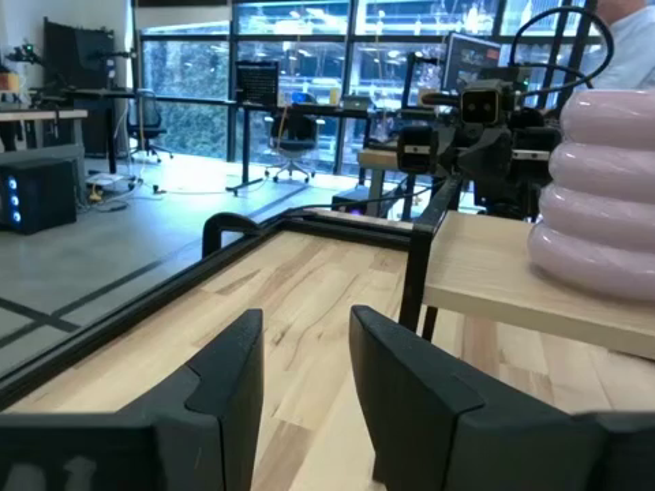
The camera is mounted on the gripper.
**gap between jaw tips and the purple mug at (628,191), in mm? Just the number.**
207

